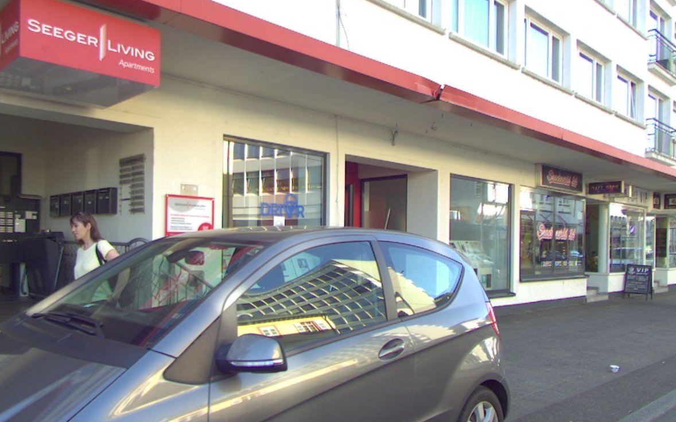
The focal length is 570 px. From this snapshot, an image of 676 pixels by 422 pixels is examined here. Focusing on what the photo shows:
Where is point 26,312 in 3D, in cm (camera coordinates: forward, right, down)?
(294, -172, 53)

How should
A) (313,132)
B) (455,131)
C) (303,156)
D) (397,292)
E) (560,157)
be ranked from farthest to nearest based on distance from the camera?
(560,157), (455,131), (303,156), (313,132), (397,292)

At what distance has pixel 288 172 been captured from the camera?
35.2 feet

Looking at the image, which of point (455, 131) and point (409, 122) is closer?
point (409, 122)

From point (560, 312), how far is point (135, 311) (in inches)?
445

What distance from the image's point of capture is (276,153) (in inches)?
379

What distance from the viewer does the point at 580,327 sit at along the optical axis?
1094cm

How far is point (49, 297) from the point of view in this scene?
3.11 m

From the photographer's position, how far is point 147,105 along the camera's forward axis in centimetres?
645

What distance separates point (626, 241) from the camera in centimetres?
2013

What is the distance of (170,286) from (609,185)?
50.6ft

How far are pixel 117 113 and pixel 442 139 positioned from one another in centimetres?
656

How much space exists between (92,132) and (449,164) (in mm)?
6513

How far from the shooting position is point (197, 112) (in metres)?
6.95

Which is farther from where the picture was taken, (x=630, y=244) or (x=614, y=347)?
(x=630, y=244)

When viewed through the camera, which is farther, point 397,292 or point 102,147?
point 102,147

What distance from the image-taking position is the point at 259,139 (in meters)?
7.69

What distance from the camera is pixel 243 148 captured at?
10.2 meters

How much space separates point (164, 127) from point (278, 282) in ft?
9.98

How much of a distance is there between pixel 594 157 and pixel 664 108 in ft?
34.8

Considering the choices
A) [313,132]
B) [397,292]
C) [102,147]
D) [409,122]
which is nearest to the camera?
[397,292]

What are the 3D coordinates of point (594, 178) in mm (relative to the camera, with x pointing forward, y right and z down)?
(16456, 6869, -827)

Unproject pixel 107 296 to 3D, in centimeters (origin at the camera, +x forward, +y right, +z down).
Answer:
(282, -120, 42)
